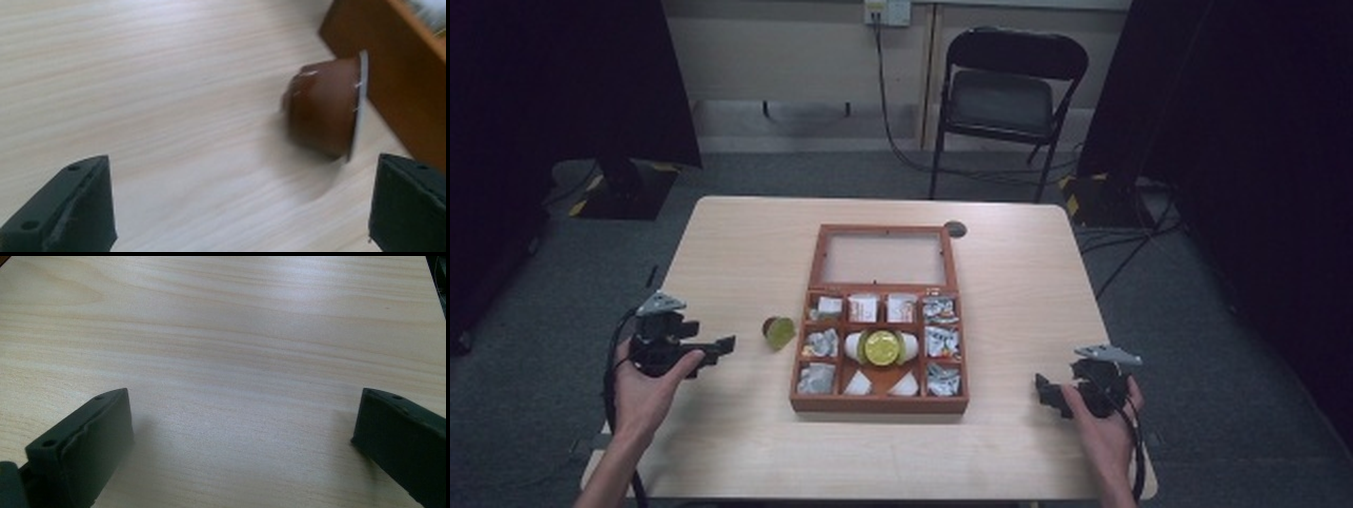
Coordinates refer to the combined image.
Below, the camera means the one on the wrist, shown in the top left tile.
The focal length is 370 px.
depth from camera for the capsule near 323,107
173 millimetres
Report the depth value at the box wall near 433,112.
184 millimetres
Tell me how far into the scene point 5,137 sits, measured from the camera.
167 millimetres
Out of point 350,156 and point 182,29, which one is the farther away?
Point 182,29
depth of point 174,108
194 millimetres
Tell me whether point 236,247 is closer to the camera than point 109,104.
Yes
